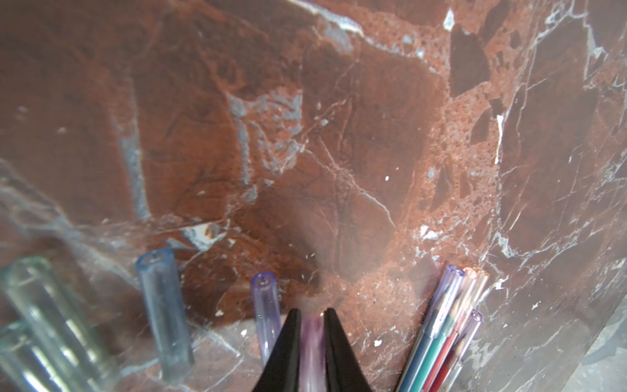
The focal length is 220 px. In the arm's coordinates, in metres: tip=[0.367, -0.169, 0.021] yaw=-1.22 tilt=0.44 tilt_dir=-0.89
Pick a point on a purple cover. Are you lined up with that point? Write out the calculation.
Purple cover: pixel (312, 342)
Spot straight below the gripper: (304, 304)
Error right in the image ≈ 0.002 m
Error up in the image ≈ -0.016 m
Image right, in the arm's axes = (cos(yaw), sin(yaw)) = (cos(-1.22), sin(-1.22)) = (0.344, -0.939)
Image up, in the arm's axes = (-sin(yaw), cos(yaw)) = (0.939, 0.344)
Move = error right × image right + error up × image up = 0.002 × (0.344, -0.939) + (-0.016) × (0.939, 0.344) = (-0.014, -0.007) m
Target = tip + move = (0.367, -0.169) + (-0.014, -0.007) = (0.353, -0.176) m
Distance to move = √((-0.014)² + (-0.007)²) = 0.016 m
Lined up (within 0.02 m)? 0.016 < 0.02, so yes
